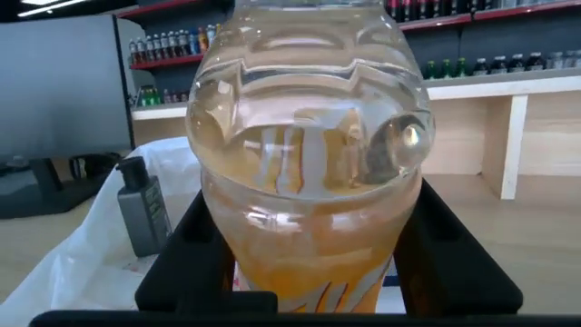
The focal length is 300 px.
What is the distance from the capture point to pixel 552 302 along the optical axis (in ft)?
0.84

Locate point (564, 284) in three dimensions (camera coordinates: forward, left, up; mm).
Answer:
(274, -253, -112)

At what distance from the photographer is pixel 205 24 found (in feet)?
6.39

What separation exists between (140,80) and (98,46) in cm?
161.9

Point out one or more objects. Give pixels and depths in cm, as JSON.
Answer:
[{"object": "grey bottle", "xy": [143, 211], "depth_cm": 39.9}]

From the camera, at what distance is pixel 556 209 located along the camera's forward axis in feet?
1.27

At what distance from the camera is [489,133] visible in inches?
19.52

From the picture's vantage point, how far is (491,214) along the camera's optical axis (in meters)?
0.40

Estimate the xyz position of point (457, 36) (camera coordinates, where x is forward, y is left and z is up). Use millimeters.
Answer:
(1546, -875, 662)

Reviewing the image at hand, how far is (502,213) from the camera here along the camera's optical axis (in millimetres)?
397

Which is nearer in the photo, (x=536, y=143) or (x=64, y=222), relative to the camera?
(x=536, y=143)

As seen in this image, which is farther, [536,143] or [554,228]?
[536,143]

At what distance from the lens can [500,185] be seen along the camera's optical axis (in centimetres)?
44.2

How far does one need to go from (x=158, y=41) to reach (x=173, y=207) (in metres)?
1.80

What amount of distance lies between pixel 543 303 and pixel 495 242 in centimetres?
9.2

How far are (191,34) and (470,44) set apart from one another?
1639 millimetres

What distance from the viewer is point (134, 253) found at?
41.7 cm

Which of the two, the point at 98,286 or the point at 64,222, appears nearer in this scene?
the point at 98,286
